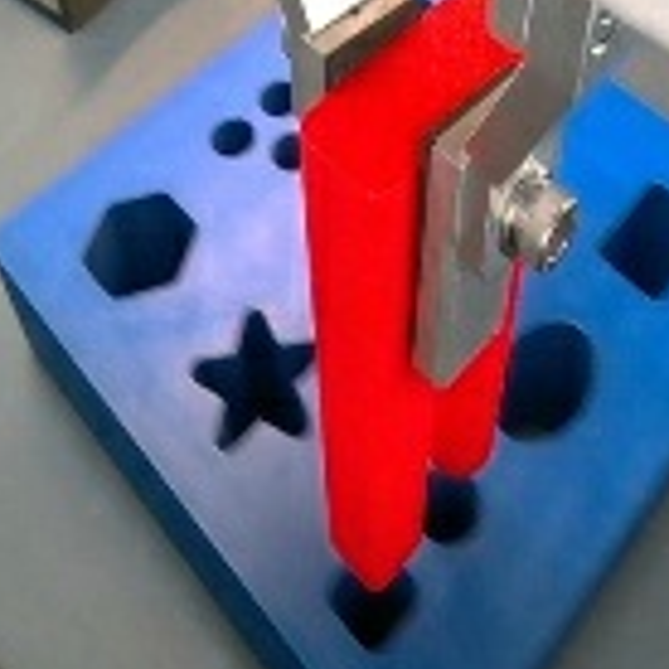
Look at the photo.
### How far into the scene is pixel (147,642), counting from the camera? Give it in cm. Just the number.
26.9

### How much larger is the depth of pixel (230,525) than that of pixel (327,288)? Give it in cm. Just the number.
9.2

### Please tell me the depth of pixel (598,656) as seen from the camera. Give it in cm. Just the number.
26.0

